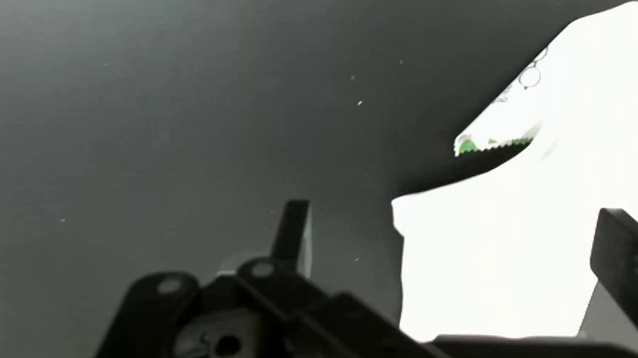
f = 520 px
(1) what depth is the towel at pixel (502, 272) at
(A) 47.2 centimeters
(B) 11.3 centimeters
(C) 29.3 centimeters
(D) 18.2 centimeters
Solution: C
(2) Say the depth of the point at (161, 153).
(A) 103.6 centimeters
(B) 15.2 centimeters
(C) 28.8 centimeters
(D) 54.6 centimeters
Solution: C
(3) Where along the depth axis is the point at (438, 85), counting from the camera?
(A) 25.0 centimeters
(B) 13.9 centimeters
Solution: A
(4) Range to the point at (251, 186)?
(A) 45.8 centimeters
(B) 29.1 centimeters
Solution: B
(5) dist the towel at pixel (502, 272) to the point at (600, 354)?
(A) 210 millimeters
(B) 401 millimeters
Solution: A
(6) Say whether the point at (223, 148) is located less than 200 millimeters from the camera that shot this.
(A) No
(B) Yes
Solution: A
